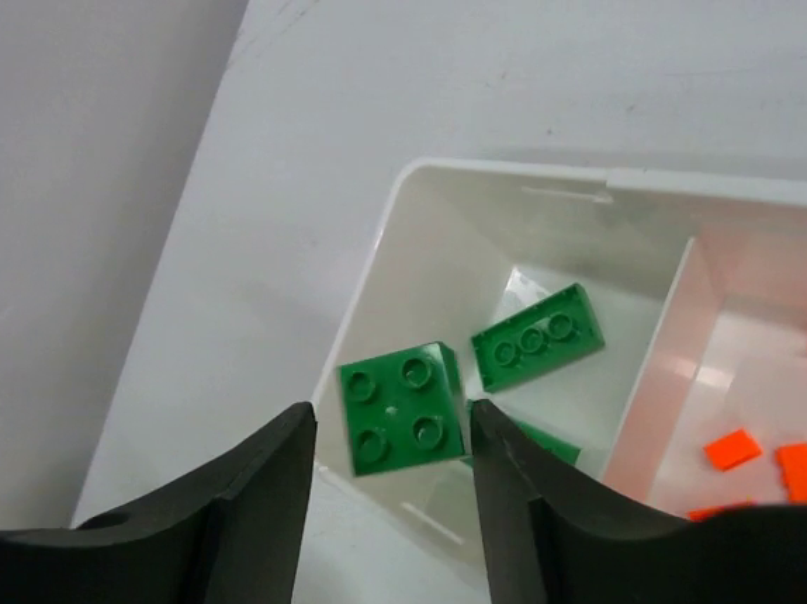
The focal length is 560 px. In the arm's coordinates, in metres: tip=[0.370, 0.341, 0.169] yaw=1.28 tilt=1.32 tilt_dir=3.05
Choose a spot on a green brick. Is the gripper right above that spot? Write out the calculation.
Green brick: pixel (557, 330)
Spot straight below the gripper: (392, 412)
Gap right in the image: about -0.004 m
Gap up in the image: about 0.067 m
Image right, in the arm's axes = (cos(yaw), sin(yaw)) = (cos(1.28), sin(1.28)) = (0.287, 0.958)
Image up, in the arm's axes = (-sin(yaw), cos(yaw)) = (-0.958, 0.287)
Move = gap right * image right + gap up * image up = -0.004 * (0.287, 0.958) + 0.067 * (-0.958, 0.287) = (-0.065, 0.015) m
Goal = tip + move = (0.370, 0.341) + (-0.065, 0.015) = (0.305, 0.356) m
Distance to move = sqrt((-0.065)^2 + 0.015^2) = 0.067 m
Lined up (within 0.02 m)? 0.067 >= 0.02, so no
